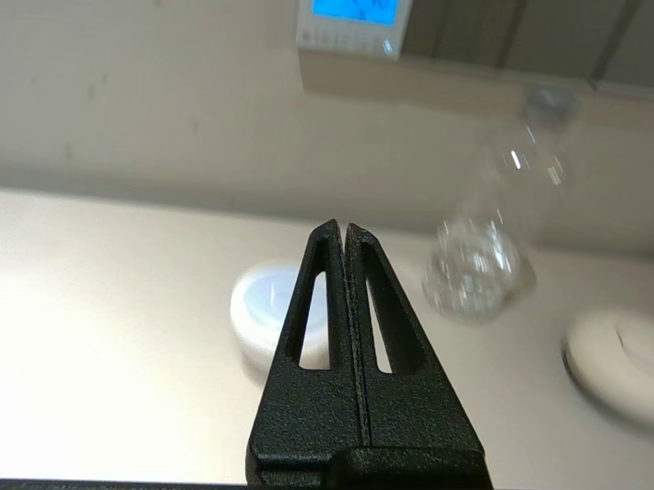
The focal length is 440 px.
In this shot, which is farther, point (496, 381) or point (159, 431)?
point (496, 381)

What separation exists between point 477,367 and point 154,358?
0.820 ft

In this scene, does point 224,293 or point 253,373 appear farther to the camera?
point 224,293

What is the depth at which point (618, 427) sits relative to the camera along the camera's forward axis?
0.334m

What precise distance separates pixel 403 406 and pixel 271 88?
37.0 cm

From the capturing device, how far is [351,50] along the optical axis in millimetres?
363

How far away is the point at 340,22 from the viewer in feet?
1.146

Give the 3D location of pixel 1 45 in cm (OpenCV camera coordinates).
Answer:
(-28.5, -17.4, 37.3)

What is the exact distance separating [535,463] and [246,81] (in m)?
0.374

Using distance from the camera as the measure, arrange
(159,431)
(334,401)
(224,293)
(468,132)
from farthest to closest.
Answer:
(468,132) > (224,293) > (159,431) > (334,401)

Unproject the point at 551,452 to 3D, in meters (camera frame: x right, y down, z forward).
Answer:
(0.155, 0.144, 0.310)

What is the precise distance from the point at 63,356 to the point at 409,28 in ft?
1.180

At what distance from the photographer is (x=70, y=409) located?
10.88 inches

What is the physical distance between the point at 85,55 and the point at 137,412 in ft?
1.002

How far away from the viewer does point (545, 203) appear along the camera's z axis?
1.119ft

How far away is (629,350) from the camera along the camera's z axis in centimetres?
34.0

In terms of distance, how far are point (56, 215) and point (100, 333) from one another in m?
0.159

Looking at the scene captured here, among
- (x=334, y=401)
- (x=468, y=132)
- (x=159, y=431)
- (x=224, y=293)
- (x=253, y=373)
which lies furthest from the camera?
(x=468, y=132)

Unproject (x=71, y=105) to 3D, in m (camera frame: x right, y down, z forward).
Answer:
(-0.242, -0.132, 0.406)

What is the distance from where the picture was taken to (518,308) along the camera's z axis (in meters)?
0.416

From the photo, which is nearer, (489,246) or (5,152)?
(489,246)

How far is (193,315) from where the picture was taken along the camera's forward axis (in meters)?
0.350

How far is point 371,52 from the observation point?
36.3cm
